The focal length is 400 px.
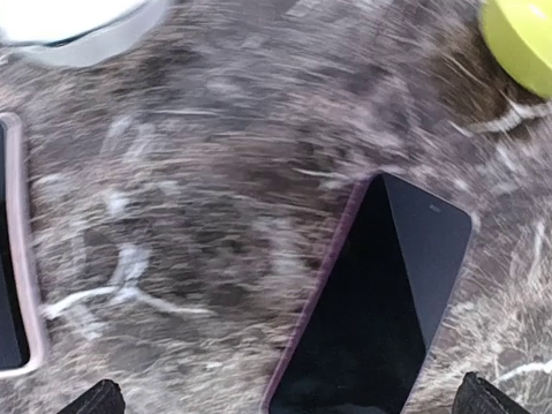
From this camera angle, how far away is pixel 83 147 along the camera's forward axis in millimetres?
209

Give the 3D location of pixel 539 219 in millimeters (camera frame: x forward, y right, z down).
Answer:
(217, 171, 8)

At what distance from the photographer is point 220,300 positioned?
0.20 metres

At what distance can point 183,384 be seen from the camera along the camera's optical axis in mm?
185

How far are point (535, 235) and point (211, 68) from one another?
0.746 feet

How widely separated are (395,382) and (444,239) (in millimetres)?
81

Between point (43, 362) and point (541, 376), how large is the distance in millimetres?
294

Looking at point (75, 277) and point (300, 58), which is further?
point (300, 58)

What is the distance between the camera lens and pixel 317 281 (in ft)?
0.66

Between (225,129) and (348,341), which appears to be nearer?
(348,341)

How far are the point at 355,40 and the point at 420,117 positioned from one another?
0.06 m

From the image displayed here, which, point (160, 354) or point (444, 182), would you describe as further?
point (444, 182)

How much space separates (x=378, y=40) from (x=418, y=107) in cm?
5.2

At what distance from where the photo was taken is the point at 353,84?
0.745 ft

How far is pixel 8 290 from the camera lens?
17.7cm

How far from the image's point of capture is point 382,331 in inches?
7.49

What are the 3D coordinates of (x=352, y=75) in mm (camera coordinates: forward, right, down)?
(228, 46, -80)

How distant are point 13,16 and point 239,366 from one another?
0.24 meters

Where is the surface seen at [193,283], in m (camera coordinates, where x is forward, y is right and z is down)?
(0.197, -0.042, 0.039)

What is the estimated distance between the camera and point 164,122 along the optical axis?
214 millimetres

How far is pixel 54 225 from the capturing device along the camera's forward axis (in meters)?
0.20
